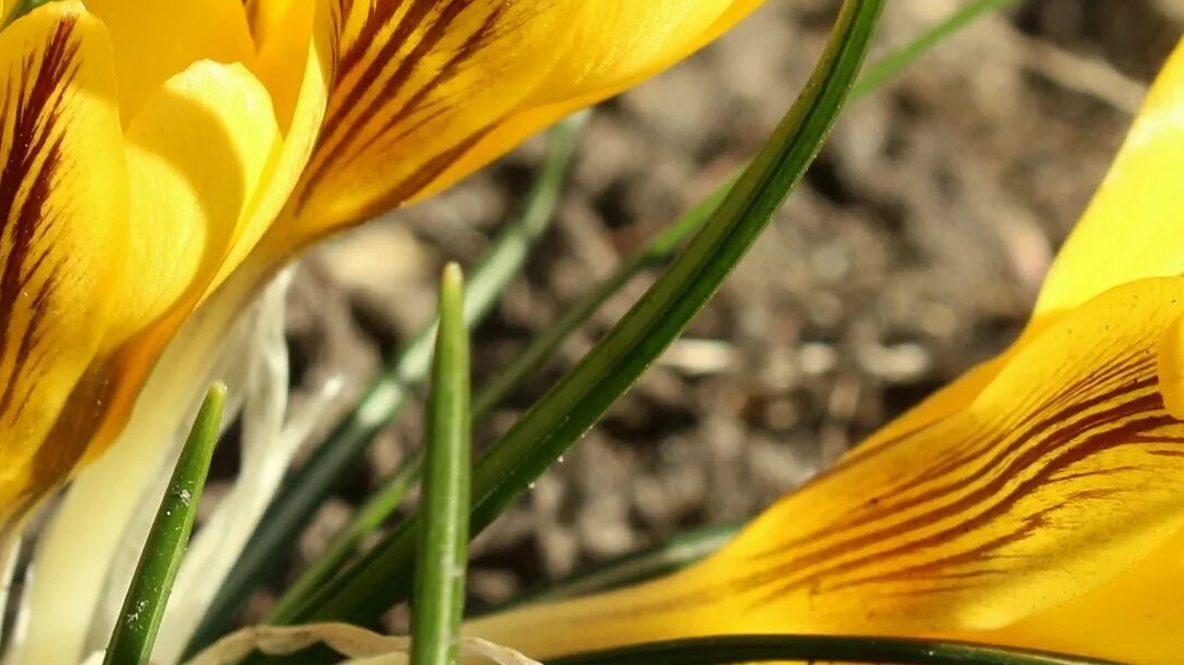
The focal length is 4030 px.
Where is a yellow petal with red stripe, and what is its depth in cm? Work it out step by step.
Pixel: (25, 244)
Edges: (25, 502), (32, 11)
Span in pixels = √((32 − 25)² + (502 − 11)²) = 491 px
Actual span ≈ 2.4 cm
Depth = focal length × actual span / span in pixels = 4030 × 2.4 / 491 = 19.7 cm
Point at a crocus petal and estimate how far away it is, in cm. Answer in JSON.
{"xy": [966, 499], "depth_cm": 21.0}
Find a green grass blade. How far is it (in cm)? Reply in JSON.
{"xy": [717, 237], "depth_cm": 21.2}
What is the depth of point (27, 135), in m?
0.197
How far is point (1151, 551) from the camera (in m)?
0.205
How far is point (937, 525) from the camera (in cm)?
21.1
